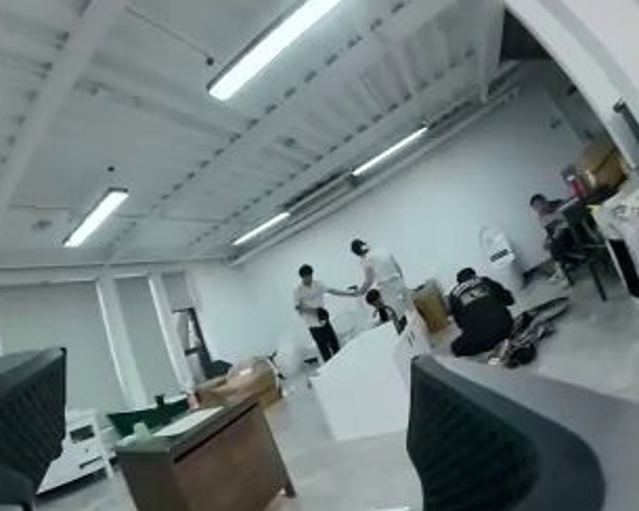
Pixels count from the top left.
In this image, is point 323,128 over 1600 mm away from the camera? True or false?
true
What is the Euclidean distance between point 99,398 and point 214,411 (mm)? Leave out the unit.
2913
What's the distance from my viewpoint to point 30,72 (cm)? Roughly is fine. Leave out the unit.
111
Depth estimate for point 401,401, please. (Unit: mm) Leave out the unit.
2339
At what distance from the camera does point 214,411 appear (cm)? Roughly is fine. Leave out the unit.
170
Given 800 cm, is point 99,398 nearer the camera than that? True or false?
true
